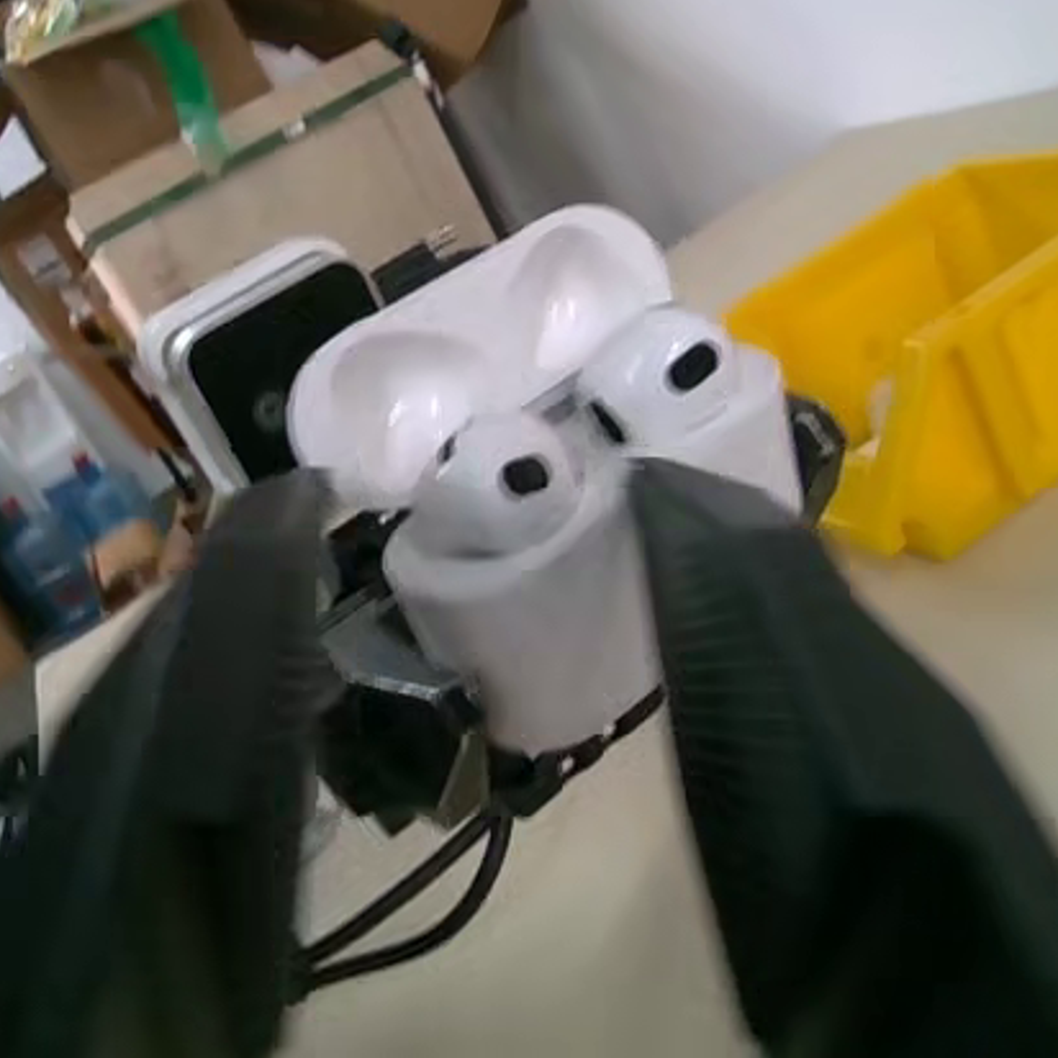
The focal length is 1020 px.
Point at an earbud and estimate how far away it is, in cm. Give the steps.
Location: (499, 491)
Edge pixels: (419, 484), (579, 484)
Size in pixels = 579 - 419 = 160 px
True size ~ 1.8 cm
Depth = focal length * true size / size in pixels = 1020 * 1.8 / 160 = 11.5 cm
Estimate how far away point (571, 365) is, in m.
0.131
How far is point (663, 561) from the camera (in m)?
0.087
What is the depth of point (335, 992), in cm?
29.9
